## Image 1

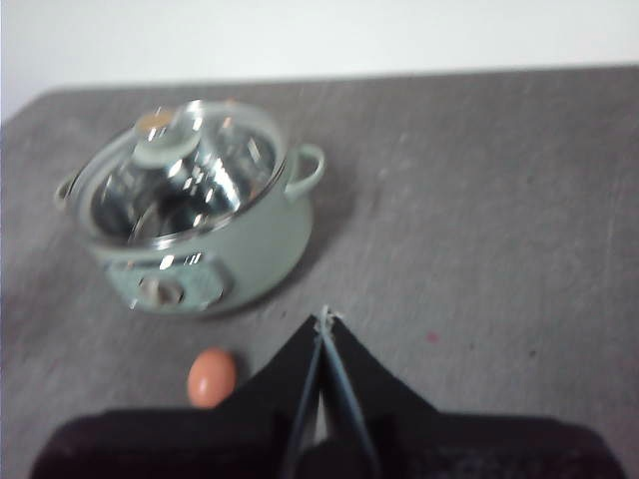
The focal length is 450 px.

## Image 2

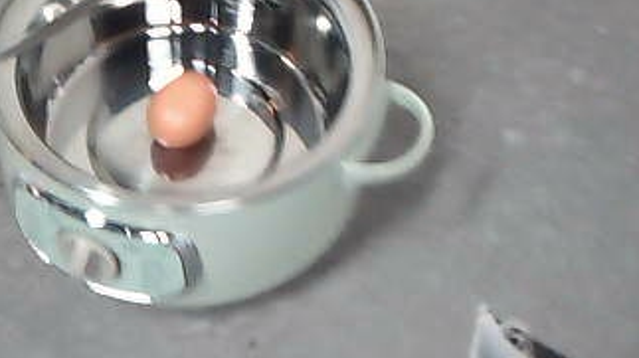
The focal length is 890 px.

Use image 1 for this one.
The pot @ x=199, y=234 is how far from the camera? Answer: approximately 40.4 cm
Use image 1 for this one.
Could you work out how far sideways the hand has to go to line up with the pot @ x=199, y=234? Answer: left by 11.4 cm
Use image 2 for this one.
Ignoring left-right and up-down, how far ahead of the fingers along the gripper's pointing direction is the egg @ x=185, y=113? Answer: approximately 43.3 cm
